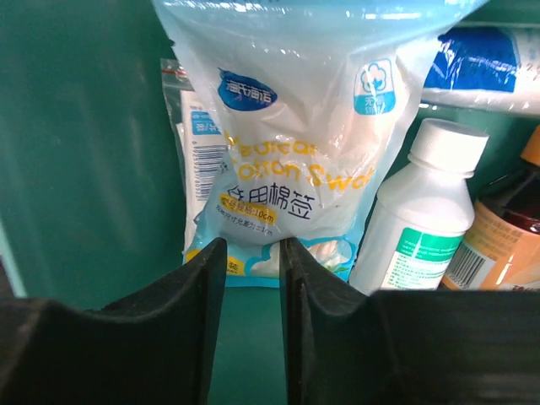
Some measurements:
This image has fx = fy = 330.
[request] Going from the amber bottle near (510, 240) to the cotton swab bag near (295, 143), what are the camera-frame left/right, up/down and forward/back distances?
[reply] 9.8 cm to the left, 3.8 cm up, 2.7 cm back
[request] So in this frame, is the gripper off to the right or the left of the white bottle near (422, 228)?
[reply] left
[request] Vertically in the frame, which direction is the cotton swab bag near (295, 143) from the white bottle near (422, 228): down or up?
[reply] up
